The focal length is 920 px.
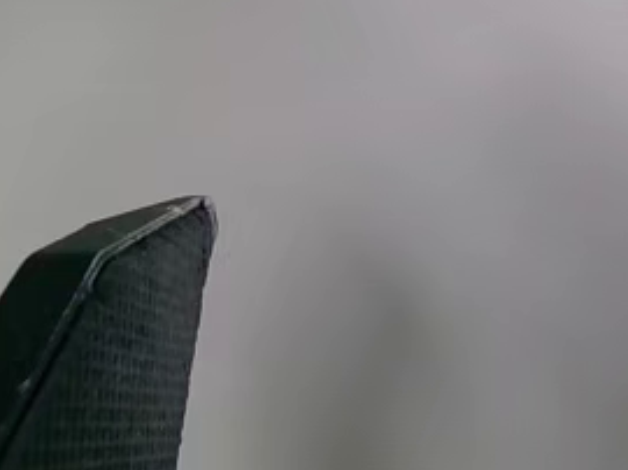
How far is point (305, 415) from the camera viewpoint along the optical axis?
14.3 centimetres

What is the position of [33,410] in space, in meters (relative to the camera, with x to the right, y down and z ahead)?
(-0.018, 0.011, 0.064)

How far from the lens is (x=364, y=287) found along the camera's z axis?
157mm

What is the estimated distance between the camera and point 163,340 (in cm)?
8.9

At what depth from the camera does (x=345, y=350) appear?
15.0 centimetres

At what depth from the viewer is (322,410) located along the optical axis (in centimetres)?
14.4

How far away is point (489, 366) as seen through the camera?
15.1 cm

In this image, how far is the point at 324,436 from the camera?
0.465 ft

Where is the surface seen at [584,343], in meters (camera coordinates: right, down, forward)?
(0.045, 0.018, 0.150)

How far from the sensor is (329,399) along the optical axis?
0.475 ft

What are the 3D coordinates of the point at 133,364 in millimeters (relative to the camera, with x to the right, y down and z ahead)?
(-15, 11, 80)

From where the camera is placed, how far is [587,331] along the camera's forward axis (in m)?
0.151
